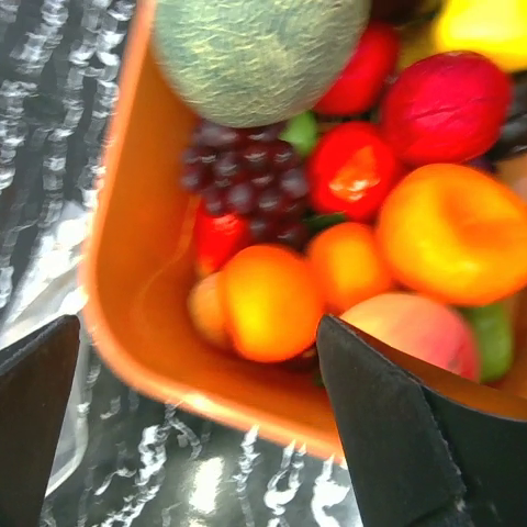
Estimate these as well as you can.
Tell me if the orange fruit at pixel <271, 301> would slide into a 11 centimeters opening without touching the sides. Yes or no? yes
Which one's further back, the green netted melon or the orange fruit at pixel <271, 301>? the orange fruit
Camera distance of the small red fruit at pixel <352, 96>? 30.1 centimeters
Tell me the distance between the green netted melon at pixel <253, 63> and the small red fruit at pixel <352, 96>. 12.4 centimeters
